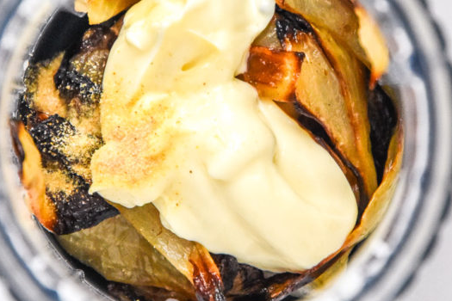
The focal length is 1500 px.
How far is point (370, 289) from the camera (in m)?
0.304
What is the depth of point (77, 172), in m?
0.304
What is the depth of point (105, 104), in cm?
30.0
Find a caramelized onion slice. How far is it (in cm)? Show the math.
Position in the image: (353, 104)
Opposite edges: (323, 28), (374, 190)
Apparent span = √((374 - 323)² + (190 - 28)²) = 170 px
True span ≈ 3.5 cm
Depth = focal length · true span / apparent span = 1500 · 3.5 / 170 = 30.9 cm
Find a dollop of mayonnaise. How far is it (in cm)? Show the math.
Position in the image: (214, 132)
Opposite edges: (135, 4), (296, 271)
Apparent span = √((296 - 135)² + (271 - 4)²) = 312 px
True span ≈ 6.2 cm
Depth = focal length · true span / apparent span = 1500 · 6.2 / 312 = 29.8 cm
